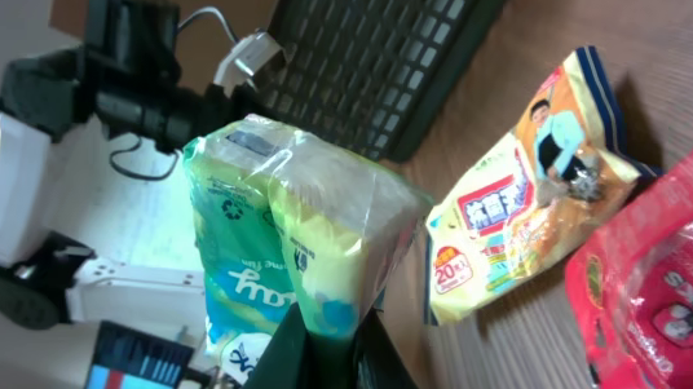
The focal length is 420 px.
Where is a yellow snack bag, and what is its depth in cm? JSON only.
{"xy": [548, 184], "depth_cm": 27.4}
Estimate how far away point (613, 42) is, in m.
0.322
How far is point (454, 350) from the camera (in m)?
0.359
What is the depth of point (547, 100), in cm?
29.6
